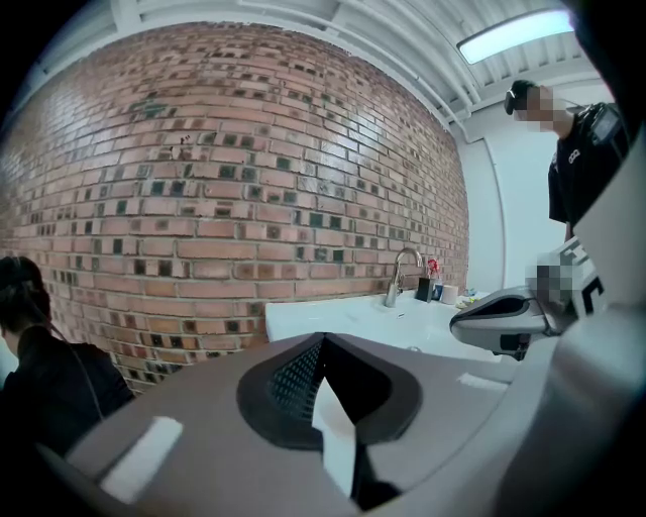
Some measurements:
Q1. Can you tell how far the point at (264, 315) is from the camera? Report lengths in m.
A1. 0.466

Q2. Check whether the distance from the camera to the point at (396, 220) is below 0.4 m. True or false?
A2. False.

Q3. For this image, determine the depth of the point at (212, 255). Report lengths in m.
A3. 0.393

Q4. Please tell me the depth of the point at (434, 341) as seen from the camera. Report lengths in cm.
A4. 48.2

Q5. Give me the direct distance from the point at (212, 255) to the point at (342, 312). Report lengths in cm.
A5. 46.4

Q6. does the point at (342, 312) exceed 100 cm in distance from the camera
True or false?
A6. False.

